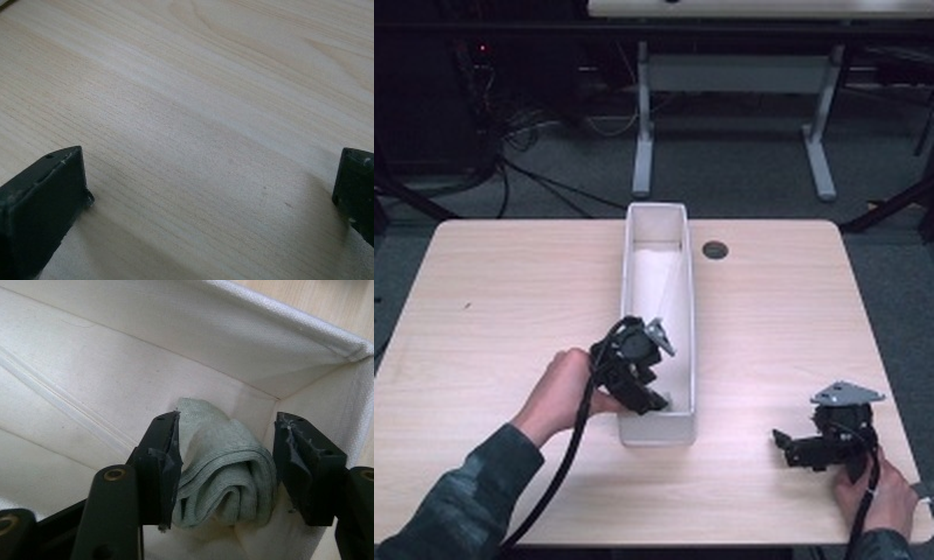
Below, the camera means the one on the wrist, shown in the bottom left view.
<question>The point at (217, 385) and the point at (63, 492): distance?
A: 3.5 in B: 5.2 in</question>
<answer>B</answer>
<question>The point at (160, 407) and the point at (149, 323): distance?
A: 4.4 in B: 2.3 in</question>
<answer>B</answer>
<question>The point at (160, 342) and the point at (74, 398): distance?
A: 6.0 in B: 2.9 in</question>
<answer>B</answer>
